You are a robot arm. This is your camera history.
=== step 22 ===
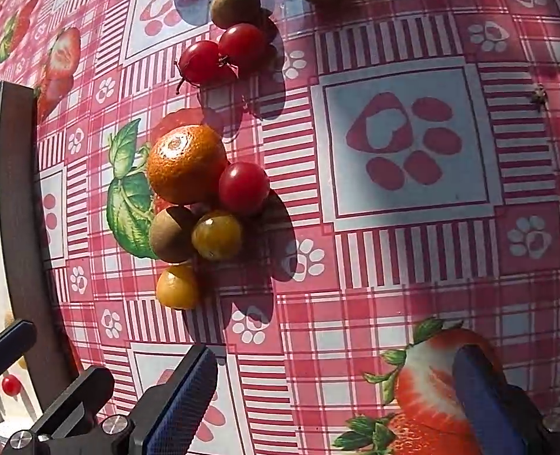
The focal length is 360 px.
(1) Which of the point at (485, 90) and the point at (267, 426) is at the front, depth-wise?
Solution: point at (485, 90)
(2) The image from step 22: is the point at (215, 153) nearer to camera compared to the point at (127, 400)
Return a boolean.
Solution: True
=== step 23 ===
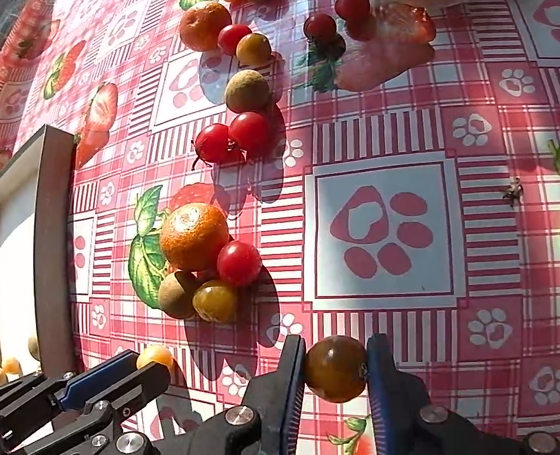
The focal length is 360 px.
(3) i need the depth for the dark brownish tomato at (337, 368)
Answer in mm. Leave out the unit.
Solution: 103
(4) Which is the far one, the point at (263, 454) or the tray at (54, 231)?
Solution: tray at (54, 231)
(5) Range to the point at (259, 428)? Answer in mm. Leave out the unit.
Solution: 75
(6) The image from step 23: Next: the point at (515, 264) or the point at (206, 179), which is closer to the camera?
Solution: point at (515, 264)
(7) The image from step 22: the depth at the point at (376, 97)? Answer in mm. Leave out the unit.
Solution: 148
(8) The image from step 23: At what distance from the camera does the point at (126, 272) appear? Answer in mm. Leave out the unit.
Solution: 236
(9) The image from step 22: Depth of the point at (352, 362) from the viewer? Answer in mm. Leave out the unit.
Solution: 148
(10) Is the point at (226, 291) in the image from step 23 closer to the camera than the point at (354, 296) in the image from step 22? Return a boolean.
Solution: False
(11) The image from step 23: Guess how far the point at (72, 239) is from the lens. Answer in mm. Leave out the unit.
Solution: 277
